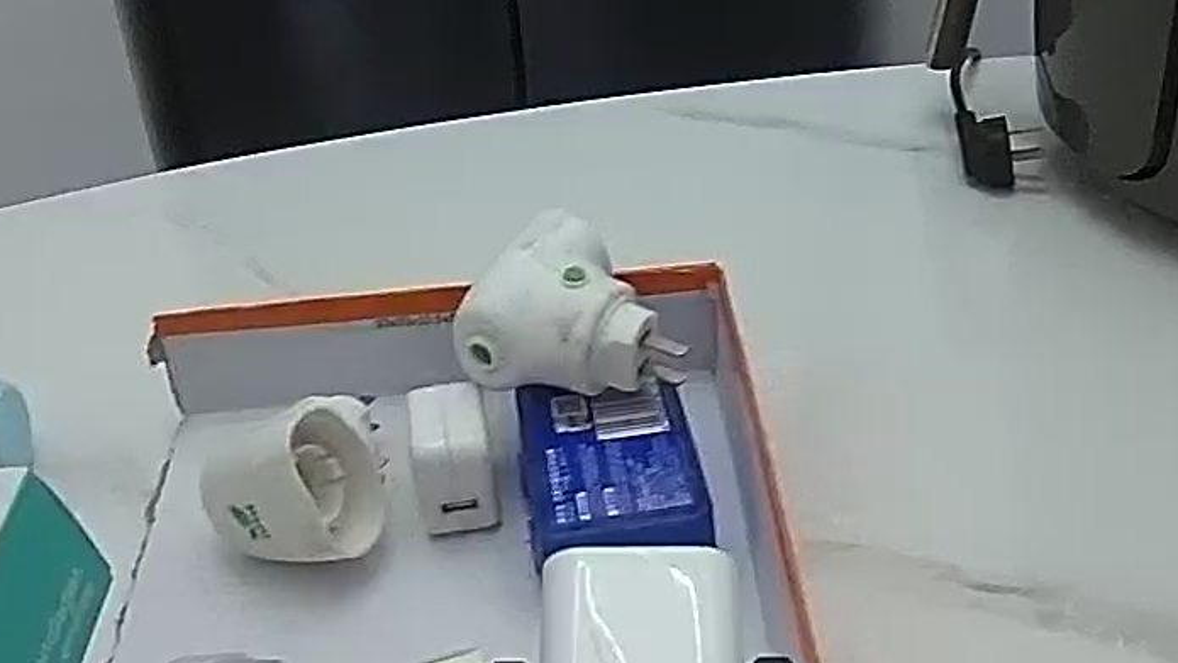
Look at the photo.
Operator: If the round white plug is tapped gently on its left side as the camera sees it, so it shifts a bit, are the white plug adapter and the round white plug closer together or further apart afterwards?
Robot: closer together
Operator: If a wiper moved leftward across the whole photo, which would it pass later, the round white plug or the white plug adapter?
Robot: the round white plug
